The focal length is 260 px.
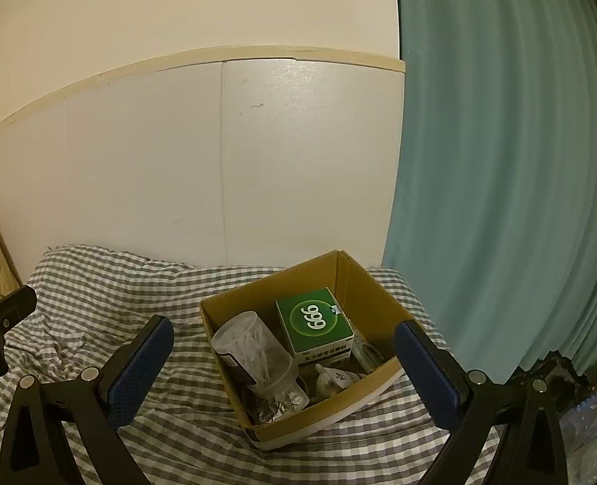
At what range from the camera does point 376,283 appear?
1.070ft

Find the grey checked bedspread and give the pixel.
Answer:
(113,297)

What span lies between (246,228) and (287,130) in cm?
20.1

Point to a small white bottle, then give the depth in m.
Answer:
[330, 378], 0.257 m

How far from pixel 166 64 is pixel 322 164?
0.350 meters

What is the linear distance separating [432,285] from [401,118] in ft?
1.686

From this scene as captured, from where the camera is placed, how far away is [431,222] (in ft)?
1.982

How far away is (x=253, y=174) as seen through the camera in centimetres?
45.6

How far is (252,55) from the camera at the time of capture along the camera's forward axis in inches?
14.15

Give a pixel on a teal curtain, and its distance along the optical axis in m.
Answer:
[499, 168], 0.536 m

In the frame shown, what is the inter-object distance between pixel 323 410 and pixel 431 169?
0.538m

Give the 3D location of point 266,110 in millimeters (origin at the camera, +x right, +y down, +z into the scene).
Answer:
(-53, -227, 407)

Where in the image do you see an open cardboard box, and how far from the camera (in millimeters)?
(365, 297), 353 millimeters

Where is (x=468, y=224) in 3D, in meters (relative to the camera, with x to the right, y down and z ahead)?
(0.480, -0.048, 0.624)

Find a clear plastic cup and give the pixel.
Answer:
(252, 350)

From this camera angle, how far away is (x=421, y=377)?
3.13 inches

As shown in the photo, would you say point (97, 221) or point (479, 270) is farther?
point (479, 270)

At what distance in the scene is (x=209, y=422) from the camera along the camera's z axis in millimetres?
243

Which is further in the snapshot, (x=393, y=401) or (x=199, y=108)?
(x=199, y=108)

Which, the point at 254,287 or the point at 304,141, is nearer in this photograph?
the point at 254,287

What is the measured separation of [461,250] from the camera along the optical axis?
2.180 feet

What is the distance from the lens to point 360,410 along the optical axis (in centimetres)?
27.5
